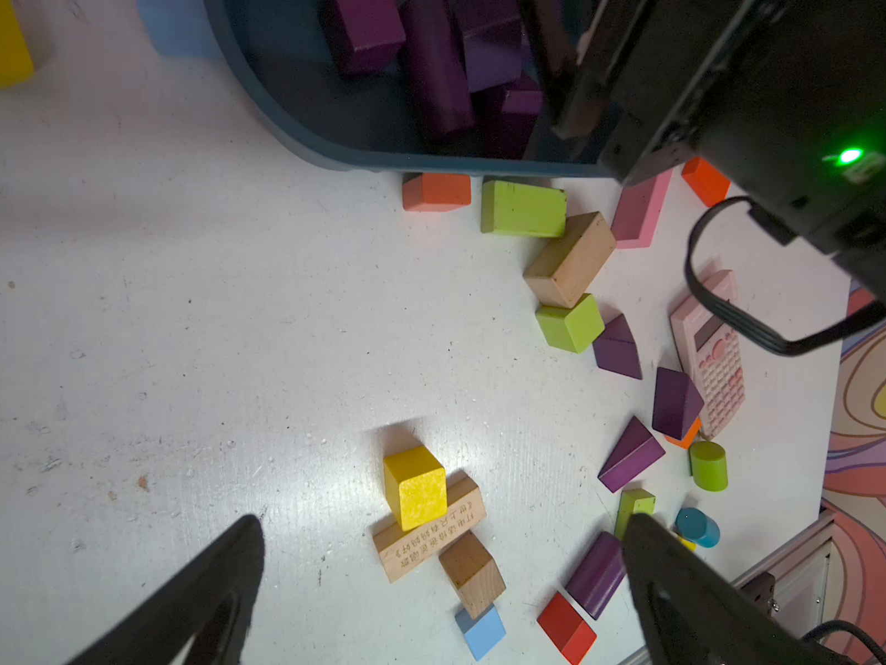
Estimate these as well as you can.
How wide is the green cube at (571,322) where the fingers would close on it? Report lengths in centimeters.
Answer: 4.1 cm
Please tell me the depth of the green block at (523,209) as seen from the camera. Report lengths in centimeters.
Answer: 23.7 cm
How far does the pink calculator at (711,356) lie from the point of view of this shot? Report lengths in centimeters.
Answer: 35.3 cm
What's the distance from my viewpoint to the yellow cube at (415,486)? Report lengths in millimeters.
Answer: 211 mm
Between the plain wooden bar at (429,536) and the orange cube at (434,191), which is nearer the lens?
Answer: the orange cube
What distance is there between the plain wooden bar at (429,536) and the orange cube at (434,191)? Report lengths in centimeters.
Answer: 19.6 cm
